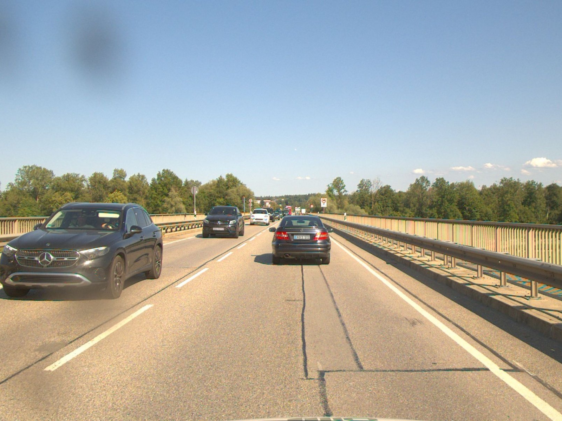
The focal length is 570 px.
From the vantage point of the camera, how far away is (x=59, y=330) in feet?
24.0

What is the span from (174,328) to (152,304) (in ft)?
7.15

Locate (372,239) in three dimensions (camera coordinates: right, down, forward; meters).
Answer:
(4.52, 1.34, 27.69)

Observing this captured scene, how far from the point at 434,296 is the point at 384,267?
18.3 ft

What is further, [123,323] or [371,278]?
[371,278]

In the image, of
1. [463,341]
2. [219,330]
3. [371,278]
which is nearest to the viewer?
[463,341]

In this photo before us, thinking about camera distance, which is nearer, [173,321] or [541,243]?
[173,321]

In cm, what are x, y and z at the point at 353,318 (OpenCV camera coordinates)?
(104, 148, 812)

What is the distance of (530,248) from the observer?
1166 cm

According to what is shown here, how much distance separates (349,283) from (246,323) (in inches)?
185

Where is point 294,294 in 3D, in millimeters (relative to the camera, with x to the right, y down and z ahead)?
(257, 1493, 10581)

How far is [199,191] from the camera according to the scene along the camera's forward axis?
42351 mm

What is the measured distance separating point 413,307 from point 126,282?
16.7ft

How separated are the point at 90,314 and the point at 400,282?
6704 mm

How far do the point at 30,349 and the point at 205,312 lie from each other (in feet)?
9.04

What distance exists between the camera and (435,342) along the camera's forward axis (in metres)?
6.76

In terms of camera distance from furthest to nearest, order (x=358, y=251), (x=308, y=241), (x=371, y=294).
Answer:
(x=358, y=251), (x=308, y=241), (x=371, y=294)

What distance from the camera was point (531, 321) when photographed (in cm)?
764

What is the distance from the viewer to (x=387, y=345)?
6550 mm

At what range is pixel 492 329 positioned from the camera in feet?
25.0

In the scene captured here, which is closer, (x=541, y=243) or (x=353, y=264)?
(x=541, y=243)

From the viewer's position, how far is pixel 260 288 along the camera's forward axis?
11.5 m

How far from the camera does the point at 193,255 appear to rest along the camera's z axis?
63.7ft
